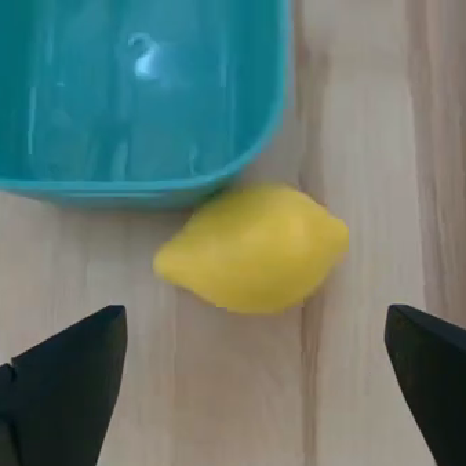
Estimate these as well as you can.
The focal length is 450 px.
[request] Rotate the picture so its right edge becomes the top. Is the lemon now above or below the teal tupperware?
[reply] above
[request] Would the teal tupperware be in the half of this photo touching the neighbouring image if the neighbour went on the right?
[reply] no
